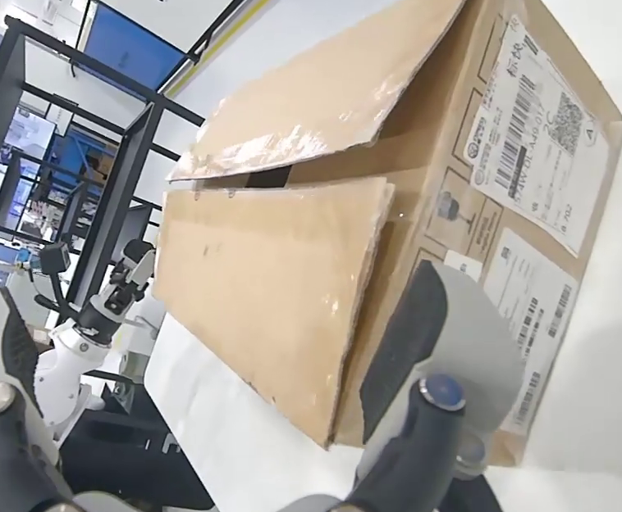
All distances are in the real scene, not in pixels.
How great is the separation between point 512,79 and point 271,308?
166 millimetres

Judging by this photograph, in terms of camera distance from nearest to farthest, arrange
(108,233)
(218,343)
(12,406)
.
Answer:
1. (12,406)
2. (218,343)
3. (108,233)

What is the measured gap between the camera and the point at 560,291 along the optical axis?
0.265 metres

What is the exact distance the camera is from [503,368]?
0.284ft

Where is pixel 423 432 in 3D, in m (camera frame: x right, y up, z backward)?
(0.019, -0.031, -0.074)

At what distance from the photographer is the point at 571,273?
0.882 ft

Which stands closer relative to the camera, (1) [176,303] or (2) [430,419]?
(2) [430,419]

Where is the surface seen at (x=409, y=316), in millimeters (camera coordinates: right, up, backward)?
(22, -14, -97)

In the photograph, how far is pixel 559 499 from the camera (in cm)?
24.9

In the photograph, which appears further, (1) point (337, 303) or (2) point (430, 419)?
(1) point (337, 303)

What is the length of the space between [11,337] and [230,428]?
18.73 inches

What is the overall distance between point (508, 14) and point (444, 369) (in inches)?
7.33

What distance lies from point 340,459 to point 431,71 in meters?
0.327

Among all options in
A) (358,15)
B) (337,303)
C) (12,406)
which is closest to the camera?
(12,406)

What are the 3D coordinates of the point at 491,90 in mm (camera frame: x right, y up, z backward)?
(83, 76, -196)

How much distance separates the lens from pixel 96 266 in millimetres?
792

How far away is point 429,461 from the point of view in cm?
7.1

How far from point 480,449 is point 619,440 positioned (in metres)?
0.211

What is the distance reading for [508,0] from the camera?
193mm

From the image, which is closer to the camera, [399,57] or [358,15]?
[399,57]

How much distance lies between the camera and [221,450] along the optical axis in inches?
20.21

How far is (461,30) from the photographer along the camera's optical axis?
0.189m

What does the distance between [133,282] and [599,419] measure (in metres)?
0.501
